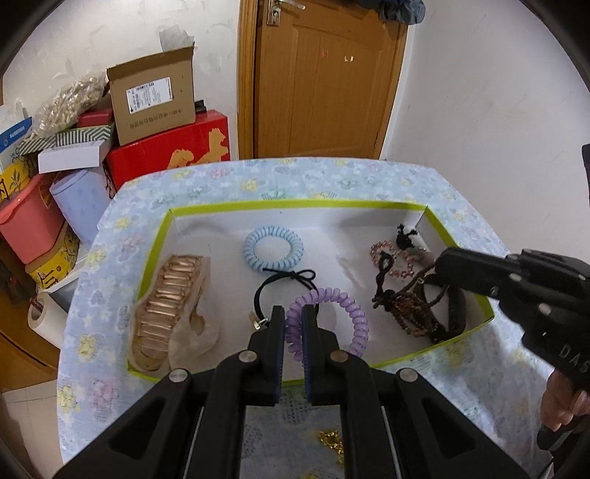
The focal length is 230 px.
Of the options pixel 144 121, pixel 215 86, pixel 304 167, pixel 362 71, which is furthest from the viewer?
pixel 362 71

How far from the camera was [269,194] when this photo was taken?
268 mm

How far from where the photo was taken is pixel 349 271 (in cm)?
19.6

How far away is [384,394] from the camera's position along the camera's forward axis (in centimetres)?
6.3

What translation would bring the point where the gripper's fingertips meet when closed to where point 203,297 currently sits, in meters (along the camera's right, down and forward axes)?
(-0.065, -0.001, 0.027)

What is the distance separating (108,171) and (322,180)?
62.9 centimetres

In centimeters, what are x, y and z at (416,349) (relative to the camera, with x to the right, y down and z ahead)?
(9.7, 7.6, 14.7)

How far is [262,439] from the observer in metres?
0.10

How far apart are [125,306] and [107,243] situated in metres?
0.10

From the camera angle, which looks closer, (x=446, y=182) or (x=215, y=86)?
(x=446, y=182)

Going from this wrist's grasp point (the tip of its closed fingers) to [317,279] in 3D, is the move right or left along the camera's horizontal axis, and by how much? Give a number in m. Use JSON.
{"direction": "right", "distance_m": 0.021}

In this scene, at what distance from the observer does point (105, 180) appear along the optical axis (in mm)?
456

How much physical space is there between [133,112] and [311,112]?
722mm

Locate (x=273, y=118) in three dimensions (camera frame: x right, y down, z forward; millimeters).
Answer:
(-73, -543, 801)

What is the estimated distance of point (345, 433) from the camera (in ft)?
0.16

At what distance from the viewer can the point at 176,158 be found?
1.948 feet

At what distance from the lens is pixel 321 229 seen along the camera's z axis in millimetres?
228

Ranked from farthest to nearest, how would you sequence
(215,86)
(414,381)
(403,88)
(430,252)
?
1. (403,88)
2. (215,86)
3. (430,252)
4. (414,381)

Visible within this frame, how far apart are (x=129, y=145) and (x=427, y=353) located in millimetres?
759

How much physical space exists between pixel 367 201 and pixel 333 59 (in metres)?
0.92

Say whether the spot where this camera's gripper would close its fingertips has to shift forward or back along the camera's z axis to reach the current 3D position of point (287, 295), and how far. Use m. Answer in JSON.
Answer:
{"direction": "forward", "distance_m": 0.046}

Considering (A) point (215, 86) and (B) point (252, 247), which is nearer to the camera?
(B) point (252, 247)

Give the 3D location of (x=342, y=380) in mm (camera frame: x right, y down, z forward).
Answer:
(18, 45, 70)

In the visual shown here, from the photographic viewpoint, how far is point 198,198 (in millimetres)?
257

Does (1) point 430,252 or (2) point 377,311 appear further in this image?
(1) point 430,252

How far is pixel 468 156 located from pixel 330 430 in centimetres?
127.3

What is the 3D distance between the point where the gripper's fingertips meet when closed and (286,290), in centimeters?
4.9
